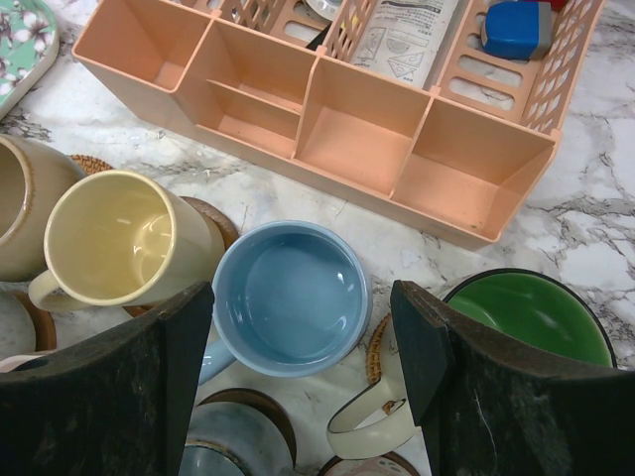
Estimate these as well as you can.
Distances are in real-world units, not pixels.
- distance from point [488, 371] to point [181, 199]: 22.3 cm.
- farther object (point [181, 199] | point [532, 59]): Point [532, 59].
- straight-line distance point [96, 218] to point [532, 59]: 37.6 cm.
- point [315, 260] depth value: 30.4 cm.
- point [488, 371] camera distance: 6.9 cm.
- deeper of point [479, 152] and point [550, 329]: Point [479, 152].
